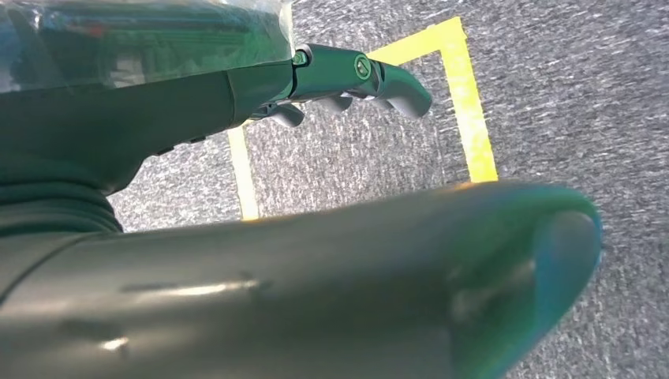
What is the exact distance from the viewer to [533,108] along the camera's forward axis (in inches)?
17.02

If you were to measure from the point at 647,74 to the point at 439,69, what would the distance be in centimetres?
23.0

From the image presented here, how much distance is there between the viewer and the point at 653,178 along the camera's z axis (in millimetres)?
392

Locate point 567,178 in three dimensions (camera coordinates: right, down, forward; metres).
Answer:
(0.293, -0.011, 0.426)

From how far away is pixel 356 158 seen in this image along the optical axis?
0.538 m

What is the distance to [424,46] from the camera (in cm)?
47.7

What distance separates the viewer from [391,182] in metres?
0.519

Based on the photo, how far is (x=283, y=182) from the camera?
598 millimetres

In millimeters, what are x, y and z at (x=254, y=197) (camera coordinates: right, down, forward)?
(-148, 20, 626)

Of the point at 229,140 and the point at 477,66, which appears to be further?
the point at 229,140

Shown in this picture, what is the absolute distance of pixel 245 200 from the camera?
2.077ft

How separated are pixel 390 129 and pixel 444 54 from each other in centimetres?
12.6

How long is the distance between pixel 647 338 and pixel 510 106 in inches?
12.92

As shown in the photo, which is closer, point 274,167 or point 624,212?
point 624,212

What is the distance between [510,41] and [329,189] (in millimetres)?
329

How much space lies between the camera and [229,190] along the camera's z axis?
64.7 centimetres

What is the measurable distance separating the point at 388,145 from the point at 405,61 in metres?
0.122

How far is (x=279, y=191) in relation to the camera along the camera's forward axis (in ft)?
1.973

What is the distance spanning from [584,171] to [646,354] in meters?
0.236

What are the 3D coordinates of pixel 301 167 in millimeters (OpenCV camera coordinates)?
(-57, -32, 581)
